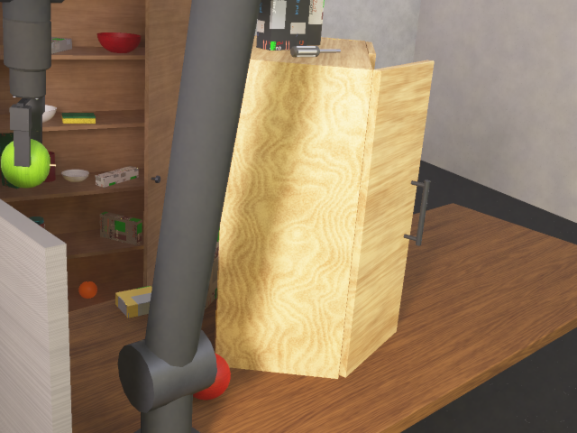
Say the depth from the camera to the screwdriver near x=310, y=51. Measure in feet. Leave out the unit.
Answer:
4
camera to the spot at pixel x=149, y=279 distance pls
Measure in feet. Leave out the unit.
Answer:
8
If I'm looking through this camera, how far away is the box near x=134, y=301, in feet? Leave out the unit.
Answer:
5
